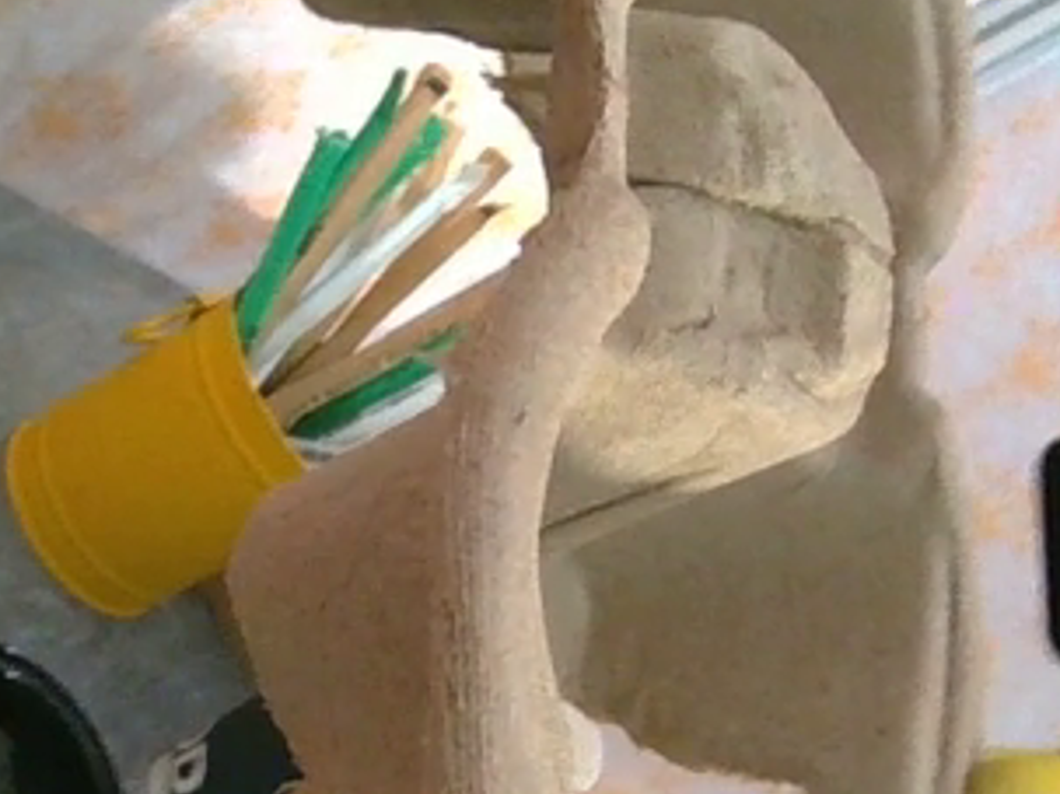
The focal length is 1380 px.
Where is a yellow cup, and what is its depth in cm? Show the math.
Pixel: (141, 473)
Opposite edges: (103, 374), (209, 575)
Apparent size = sqrt((209 - 103)^2 + (575 - 374)^2) = 227 px
Physical size ≈ 8.8 cm
Depth = focal length * physical size / apparent size = 1380 * 8.8 / 227 = 53.5 cm
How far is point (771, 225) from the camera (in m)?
0.118
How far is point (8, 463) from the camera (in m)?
0.545
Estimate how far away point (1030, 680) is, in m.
0.792
